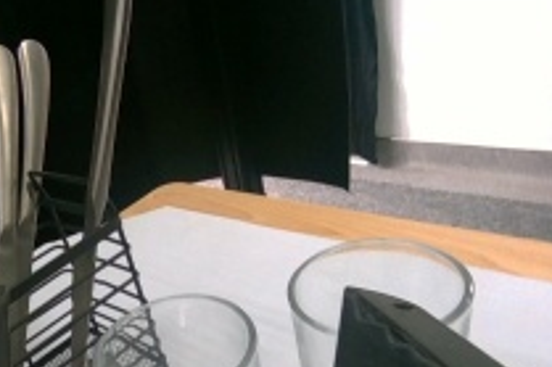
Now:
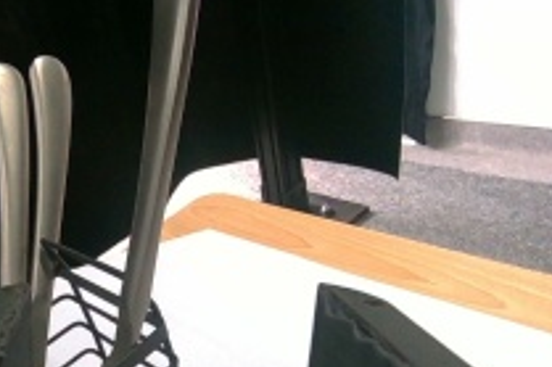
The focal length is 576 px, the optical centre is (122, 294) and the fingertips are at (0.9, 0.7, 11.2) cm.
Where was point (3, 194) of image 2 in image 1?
out of view
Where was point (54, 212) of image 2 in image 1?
[37, 151]
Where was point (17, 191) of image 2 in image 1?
[9, 138]
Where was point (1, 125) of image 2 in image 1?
out of view
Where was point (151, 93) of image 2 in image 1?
[103, 64]
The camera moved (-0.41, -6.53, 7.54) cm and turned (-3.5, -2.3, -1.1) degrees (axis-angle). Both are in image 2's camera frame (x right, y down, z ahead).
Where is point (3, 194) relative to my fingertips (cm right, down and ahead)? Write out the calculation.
Same point in image 1: out of view, so can't triangulate
Depth by eye ≈ 24.1 cm
Right of the camera = (x − centre x) × depth ÷ focal length = (3 − 122) × 24.1 ÷ 576 = -5.0 cm
Down from the camera = (y − centre y) × depth ÷ focal length = (194 − 294) × 24.1 ÷ 576 = -4.2 cm
From the fingertips = (right, down, depth) − fingertips = (-5.0, -4.2, 24.1) − (0.9, 0.7, 11.2) = (-5.9, -4.9, 12.9) cm
Between the fingers? no
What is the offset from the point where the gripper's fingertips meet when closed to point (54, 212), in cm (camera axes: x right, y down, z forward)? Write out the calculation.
Same point in image 1: (37, 151)
Lens distortion: small
Without the rotation = (37, 151) rotated by (3.5, 2.3, 1.1) degrees = (62, 112)
Parallax in y = 112 − 212 = -100 px
Pixels from centre = 112 − 294 = -182 px
Depth = (focal length × move down − pixels from centre × move ahead) ÷ parallax = (576 × (-6.53) − (-182) × 7.54) ÷ (-100) = (-3761.28 − (-1372.28)) ÷ (-100) = -2389 ÷ (-100) = 23.9 cm
Right of the camera = (x − centre x) × depth ÷ focal length = (54 − 122) × 23.9 ÷ 576 = -2.8 cm
Down from the camera = (y − centre y) × depth ÷ focal length = (212 − 294) × 23.9 ÷ 576 = -3.4 cm
From the fingertips = (right, down, depth) − fingertips = (-2.8, -3.4, 23.9) − (0.9, 0.7, 11.2) = (-3.7, -4.1, 12.7) cm
Between the fingers? no
